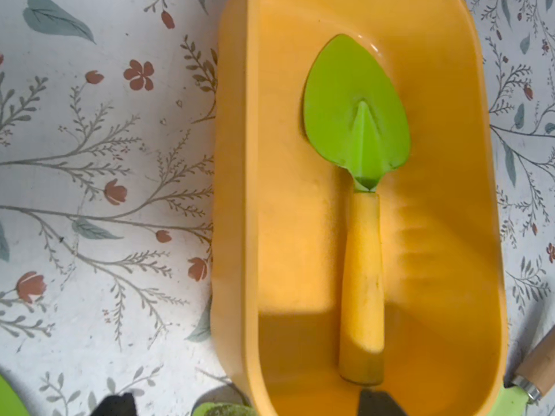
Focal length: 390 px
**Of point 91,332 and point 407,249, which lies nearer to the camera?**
point 91,332

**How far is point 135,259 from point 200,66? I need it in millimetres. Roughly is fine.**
108

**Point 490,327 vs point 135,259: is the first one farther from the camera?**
Yes.

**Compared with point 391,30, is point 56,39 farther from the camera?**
No.

